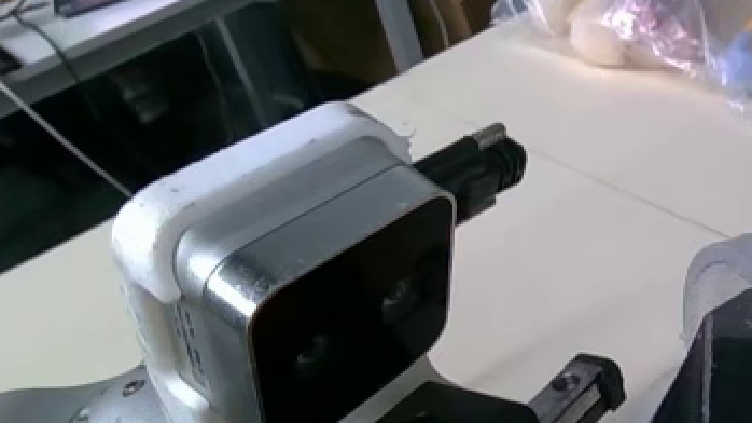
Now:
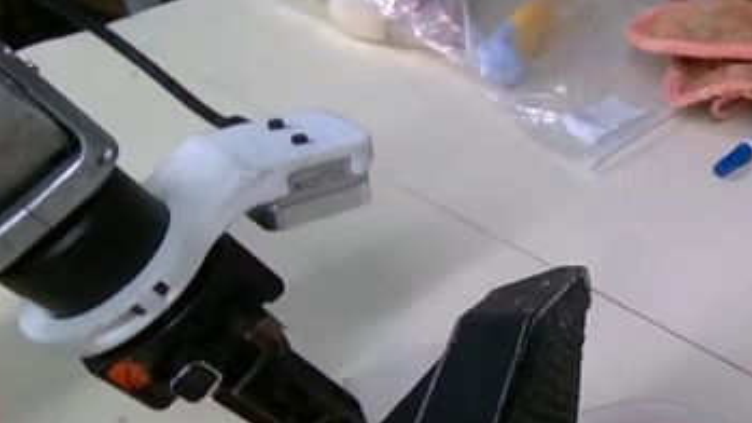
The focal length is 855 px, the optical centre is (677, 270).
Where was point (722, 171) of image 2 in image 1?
out of view
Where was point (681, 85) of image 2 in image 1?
out of view
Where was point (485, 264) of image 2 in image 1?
hidden
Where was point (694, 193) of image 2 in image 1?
out of view
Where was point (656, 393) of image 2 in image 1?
out of view
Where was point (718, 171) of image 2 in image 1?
out of view
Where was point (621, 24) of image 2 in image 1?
out of view
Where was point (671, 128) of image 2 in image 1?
out of view
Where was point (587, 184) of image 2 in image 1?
out of view
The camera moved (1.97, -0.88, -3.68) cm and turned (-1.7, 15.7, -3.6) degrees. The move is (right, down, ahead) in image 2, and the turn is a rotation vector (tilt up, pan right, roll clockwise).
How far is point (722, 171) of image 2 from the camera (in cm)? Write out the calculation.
Match in image 1: out of view, so can't triangulate
Depth by eye ≈ 57.3 cm
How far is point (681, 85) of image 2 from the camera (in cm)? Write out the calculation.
Match in image 1: out of view, so can't triangulate
Depth by eye ≈ 61.8 cm
